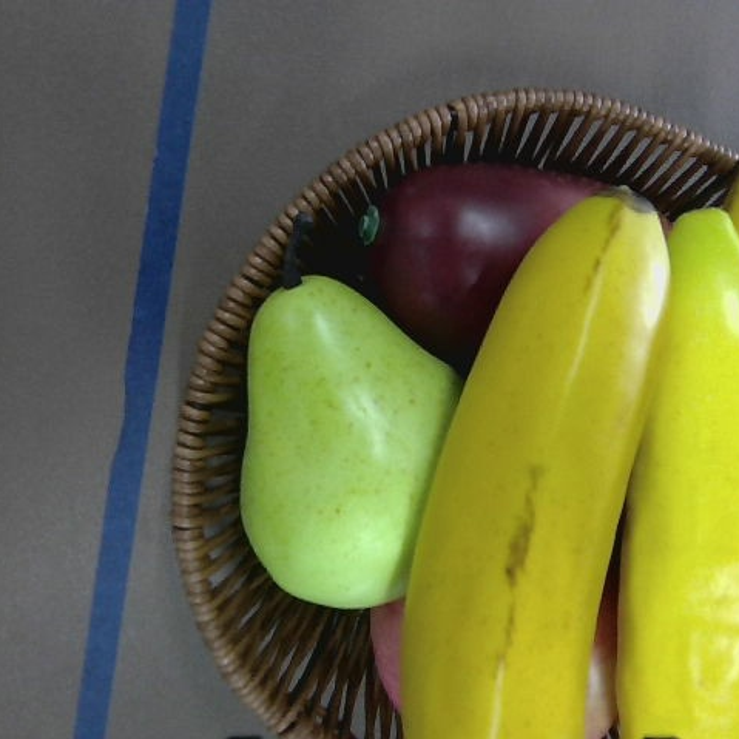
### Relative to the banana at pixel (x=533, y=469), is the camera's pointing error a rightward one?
no

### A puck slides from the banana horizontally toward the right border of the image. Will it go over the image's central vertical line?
no

